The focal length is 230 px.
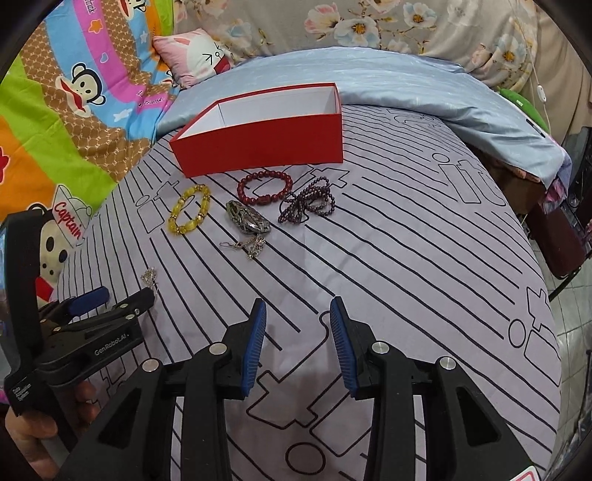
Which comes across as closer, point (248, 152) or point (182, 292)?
point (182, 292)

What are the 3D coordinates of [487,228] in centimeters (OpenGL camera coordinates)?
(19.4, 2.1, -17.4)

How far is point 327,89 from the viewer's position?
0.327 meters

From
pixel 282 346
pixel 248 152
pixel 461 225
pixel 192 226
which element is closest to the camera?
pixel 282 346

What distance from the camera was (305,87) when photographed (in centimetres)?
33.0

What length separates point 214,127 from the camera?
0.364 metres

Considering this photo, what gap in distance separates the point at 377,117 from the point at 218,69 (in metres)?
0.934

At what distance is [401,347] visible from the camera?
0.134 metres

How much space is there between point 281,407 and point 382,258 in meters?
0.135

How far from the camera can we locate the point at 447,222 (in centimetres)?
18.7

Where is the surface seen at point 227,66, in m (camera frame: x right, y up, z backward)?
(-0.354, 0.929, -0.856)

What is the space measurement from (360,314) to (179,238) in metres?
0.197

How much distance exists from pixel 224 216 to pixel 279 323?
13.5cm

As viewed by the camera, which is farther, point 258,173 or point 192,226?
point 258,173

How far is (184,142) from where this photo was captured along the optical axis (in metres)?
0.250

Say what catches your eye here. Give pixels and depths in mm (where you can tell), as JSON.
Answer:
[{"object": "red cardboard box", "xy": [266, 144], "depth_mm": 250}, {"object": "dark red bead bracelet", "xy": [265, 187]}, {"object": "tangled purple bead string", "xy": [307, 200]}]

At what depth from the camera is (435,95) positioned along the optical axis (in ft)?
1.197

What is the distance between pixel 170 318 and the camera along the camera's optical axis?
0.170 m
